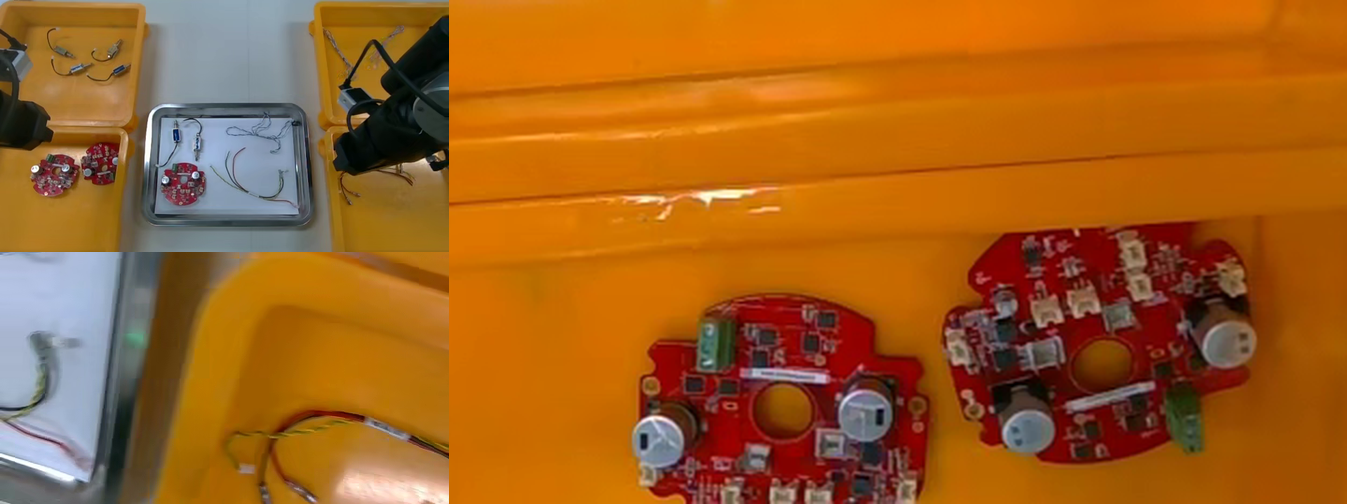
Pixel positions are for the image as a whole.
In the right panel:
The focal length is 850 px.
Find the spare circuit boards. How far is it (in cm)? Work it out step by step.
Position in the image: (783, 427)
Edge pixels: (640, 422), (926, 442)
Size in pixels = √((926 − 640)² + (442 − 422)²) = 287 px
Actual size ≈ 8.7 cm
Distance from the camera = focal length × actual size / size in pixels = 850 × 8.7 / 287 = 25.8 cm
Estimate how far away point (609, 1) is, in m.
0.237
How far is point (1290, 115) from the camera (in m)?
0.178
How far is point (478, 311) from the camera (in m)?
0.267
